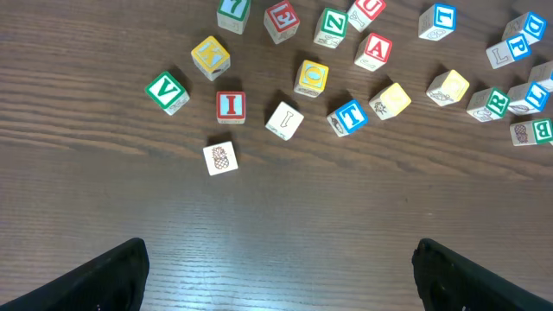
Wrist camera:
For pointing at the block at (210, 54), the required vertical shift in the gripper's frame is up.
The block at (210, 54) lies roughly 25.6 centimeters from the fingertips.
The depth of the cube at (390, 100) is 32.8 centimeters.
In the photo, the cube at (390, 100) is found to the right of the gripper.
